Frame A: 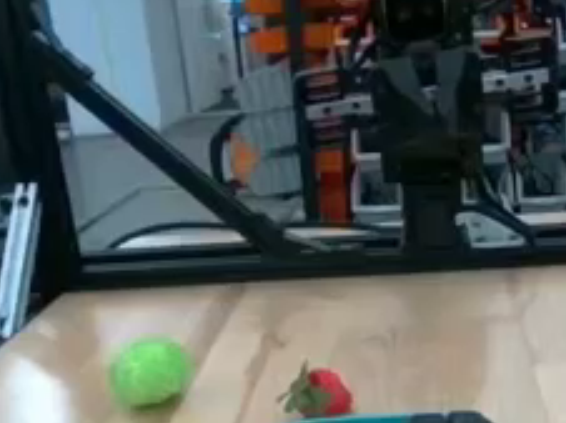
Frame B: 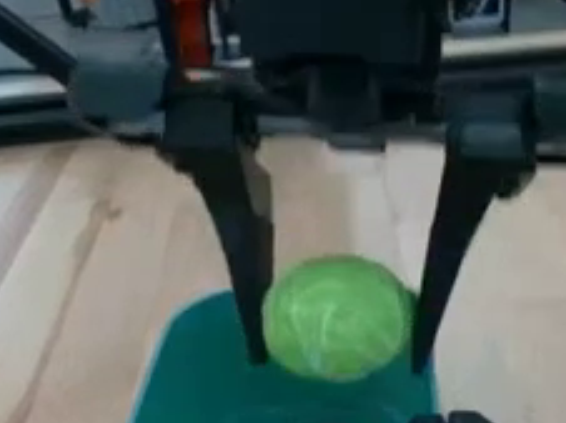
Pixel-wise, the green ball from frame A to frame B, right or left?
Right.
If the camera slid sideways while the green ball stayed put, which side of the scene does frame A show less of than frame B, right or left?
Left.
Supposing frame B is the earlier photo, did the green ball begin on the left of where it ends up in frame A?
No.
